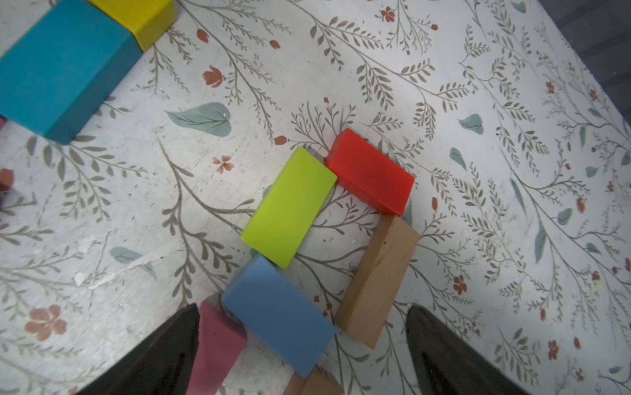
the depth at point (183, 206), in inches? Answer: about 4.8 inches
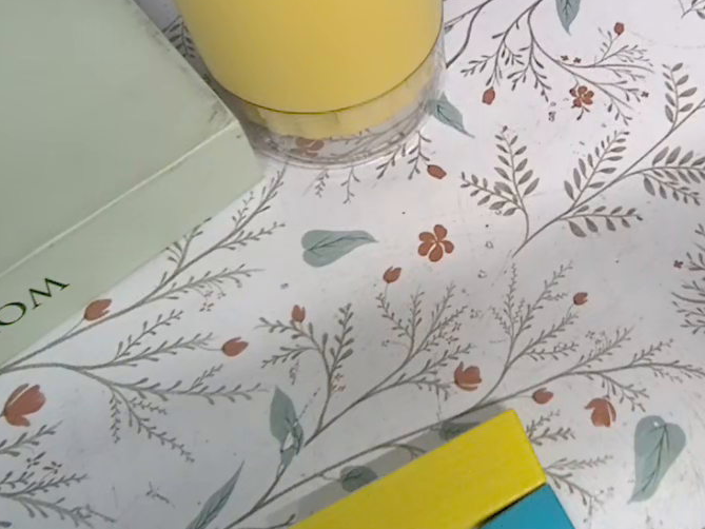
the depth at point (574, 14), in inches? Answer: about 14.5 inches
